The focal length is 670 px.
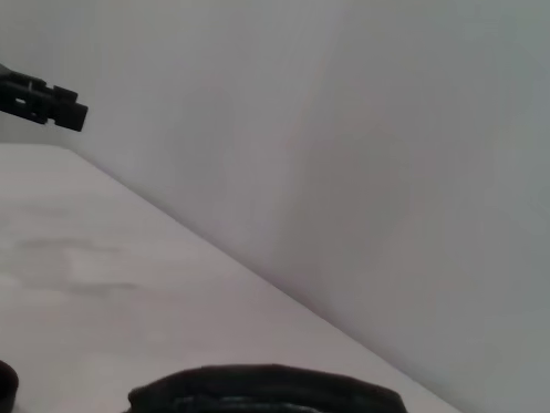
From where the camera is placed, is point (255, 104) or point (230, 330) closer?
point (230, 330)

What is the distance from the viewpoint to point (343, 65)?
0.547 meters

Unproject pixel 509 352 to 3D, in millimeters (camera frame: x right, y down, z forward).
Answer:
(160, 100, 460)

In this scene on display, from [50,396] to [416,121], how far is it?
31.3 centimetres

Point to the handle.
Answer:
(272,408)

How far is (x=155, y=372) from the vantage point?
44.3 cm

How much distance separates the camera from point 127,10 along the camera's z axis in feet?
2.530

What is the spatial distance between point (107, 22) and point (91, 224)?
27.3cm

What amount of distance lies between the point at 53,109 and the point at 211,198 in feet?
0.817

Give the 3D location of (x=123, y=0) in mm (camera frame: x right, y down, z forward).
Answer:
(-174, -237, 775)

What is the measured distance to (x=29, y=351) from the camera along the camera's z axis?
1.440ft

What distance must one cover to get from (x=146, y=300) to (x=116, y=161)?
12.94 inches

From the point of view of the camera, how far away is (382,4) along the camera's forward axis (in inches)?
20.21

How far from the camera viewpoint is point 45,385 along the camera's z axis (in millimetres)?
409

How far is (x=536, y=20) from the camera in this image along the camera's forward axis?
0.428 m

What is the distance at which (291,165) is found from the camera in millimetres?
600

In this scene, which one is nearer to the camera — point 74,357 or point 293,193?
point 74,357
